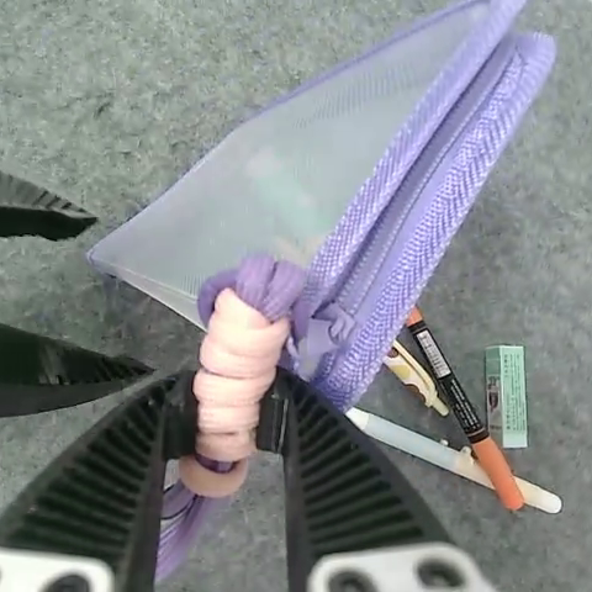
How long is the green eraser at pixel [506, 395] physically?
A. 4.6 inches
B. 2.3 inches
B.
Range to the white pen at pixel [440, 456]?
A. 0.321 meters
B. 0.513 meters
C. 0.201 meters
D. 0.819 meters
A.
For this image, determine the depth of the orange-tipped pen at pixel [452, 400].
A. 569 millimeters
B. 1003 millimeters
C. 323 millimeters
C.
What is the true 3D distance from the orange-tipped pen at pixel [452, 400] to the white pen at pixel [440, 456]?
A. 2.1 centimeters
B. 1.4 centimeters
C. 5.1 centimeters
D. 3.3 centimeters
D.
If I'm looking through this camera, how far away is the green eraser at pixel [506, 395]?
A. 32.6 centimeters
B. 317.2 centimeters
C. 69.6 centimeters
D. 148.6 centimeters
A.
